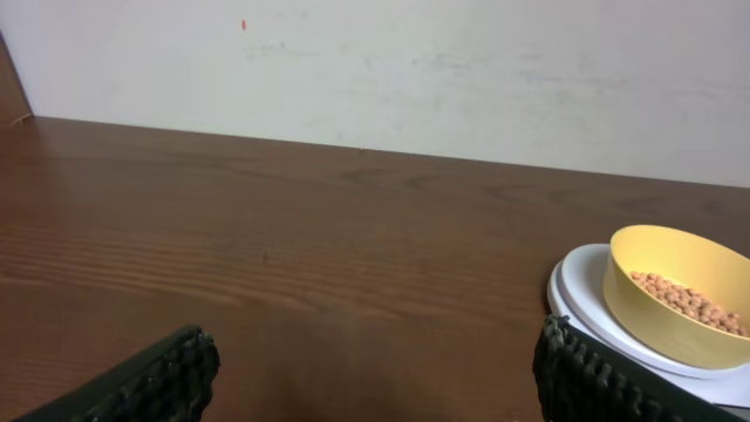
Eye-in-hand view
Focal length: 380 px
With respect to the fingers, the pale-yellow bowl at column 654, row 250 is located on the right.
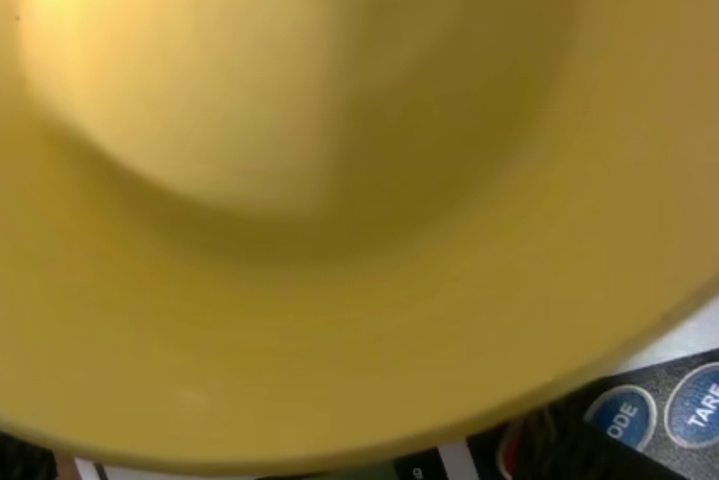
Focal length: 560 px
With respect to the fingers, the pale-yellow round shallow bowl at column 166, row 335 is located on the left.
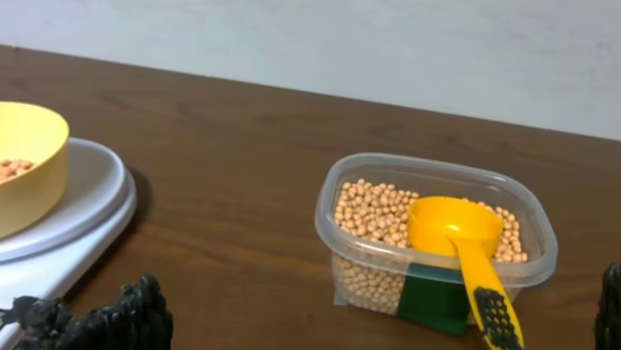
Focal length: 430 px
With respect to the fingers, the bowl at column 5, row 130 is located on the left.
